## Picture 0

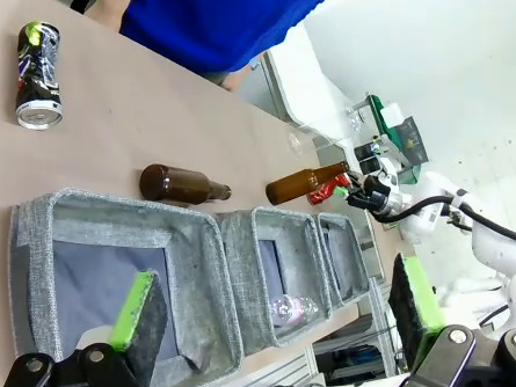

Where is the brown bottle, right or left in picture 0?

left

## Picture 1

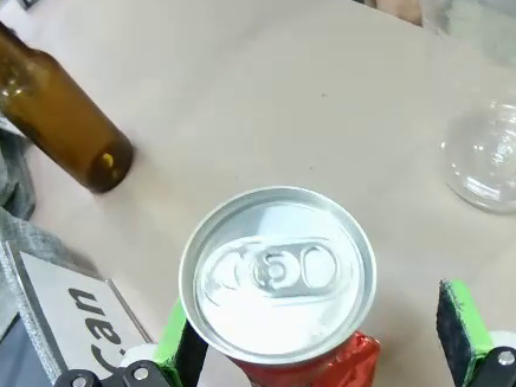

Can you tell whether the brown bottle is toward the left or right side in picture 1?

left

